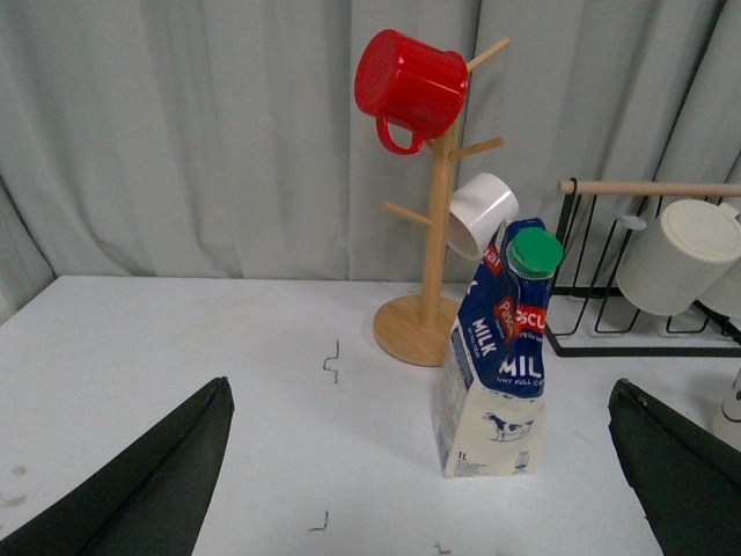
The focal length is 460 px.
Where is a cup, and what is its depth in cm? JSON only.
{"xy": [410, 83], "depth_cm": 35.0}
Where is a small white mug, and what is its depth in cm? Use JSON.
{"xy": [688, 248], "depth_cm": 41.0}
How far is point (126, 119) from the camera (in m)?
0.49
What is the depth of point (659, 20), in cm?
43.2
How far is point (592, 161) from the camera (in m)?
0.53
